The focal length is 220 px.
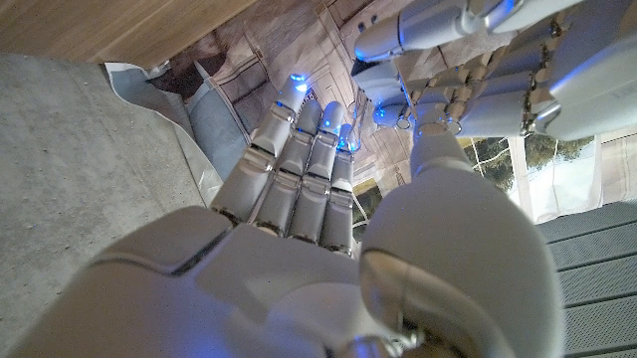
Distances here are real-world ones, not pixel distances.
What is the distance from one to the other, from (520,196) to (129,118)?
105.1 cm

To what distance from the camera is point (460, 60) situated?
19.70 inches

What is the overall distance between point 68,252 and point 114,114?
0.997 ft

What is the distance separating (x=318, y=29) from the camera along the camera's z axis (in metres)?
0.516

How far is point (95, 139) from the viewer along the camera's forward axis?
47.2 cm

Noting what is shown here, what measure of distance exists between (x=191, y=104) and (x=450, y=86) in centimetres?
68.4

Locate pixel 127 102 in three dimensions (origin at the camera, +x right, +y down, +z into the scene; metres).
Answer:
(-0.485, -0.193, 0.551)

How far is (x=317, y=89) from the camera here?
553 mm

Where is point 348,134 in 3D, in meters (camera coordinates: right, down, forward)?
(0.017, -0.032, 0.145)

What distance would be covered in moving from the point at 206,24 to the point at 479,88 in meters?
0.644

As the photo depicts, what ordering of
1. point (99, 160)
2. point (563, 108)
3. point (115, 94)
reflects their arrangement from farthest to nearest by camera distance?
point (115, 94), point (99, 160), point (563, 108)

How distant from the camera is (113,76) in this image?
532mm

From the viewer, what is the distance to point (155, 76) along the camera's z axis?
0.648 meters

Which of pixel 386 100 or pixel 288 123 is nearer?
pixel 288 123

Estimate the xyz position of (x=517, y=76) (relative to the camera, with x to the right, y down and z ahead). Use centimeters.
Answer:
(11.4, -6.0, 13.0)

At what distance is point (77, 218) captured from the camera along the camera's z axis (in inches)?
16.01

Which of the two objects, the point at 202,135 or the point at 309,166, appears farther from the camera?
the point at 202,135

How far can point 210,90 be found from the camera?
63.2 cm

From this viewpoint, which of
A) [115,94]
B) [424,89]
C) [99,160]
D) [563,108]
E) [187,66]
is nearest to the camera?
[563,108]

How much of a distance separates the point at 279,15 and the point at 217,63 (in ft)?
0.715

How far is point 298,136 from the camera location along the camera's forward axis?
13.4 centimetres

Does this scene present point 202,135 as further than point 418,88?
Yes

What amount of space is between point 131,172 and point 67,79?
0.661 feet
